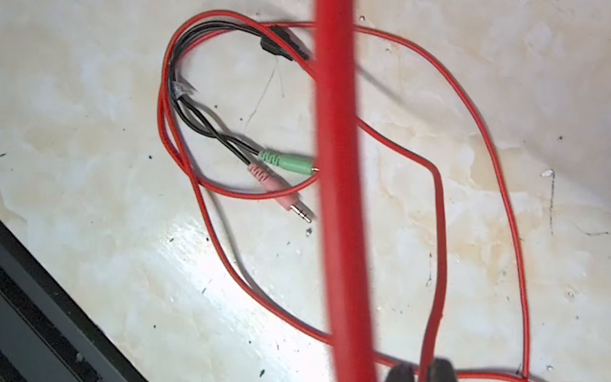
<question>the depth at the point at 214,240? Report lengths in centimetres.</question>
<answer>approx. 31.7 cm</answer>
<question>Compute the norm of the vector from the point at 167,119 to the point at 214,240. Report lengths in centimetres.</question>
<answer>approx. 7.5 cm</answer>
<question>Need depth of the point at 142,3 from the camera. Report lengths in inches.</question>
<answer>approx. 13.0 in</answer>
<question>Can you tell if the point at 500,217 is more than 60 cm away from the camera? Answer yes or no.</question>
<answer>no</answer>
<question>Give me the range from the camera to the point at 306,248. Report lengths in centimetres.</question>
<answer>approx. 30.4 cm</answer>
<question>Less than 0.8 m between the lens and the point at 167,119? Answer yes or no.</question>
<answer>yes</answer>
